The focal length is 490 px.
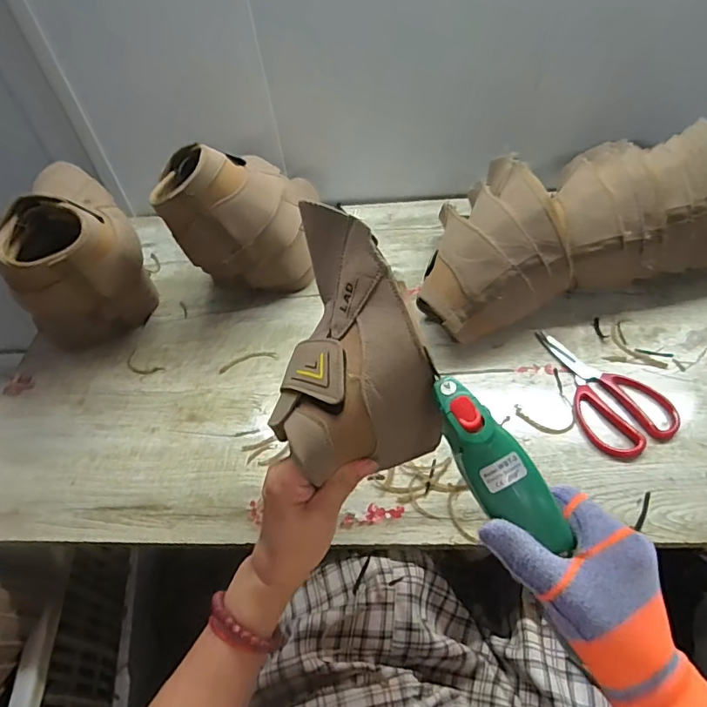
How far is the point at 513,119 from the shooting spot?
2.715ft

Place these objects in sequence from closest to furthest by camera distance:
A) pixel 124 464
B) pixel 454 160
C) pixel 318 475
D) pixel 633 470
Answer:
pixel 318 475 → pixel 633 470 → pixel 124 464 → pixel 454 160

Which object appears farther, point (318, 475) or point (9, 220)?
point (9, 220)

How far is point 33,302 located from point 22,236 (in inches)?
3.47

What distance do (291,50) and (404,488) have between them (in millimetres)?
659

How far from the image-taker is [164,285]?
2.614ft

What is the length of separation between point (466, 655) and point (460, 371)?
0.31 metres

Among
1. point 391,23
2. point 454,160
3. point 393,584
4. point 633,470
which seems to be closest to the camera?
point 393,584

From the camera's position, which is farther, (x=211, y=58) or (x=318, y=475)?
(x=211, y=58)

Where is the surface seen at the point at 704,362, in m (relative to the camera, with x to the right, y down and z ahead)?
(0.443, 0.012, 0.613)

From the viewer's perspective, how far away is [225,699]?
320 mm

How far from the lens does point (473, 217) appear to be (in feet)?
2.13

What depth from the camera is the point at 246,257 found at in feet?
2.13

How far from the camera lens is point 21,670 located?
0.56 metres

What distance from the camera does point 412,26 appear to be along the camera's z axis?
0.76m

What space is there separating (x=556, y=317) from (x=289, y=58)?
0.56 metres

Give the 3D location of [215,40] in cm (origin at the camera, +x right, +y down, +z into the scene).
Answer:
(-20.6, -46.7, 72.4)

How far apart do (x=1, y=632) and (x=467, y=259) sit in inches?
26.68

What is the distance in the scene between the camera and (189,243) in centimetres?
63.1

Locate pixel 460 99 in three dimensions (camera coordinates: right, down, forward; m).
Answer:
(0.180, -0.429, 0.821)

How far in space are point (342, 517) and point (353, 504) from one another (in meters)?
0.02

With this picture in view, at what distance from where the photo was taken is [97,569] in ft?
2.64

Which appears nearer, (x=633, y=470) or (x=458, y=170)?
(x=633, y=470)
